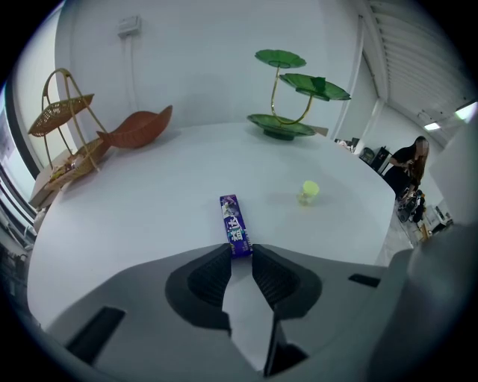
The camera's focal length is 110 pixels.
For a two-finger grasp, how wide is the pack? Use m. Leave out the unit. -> 0.019
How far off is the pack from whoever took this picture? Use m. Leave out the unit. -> 0.117
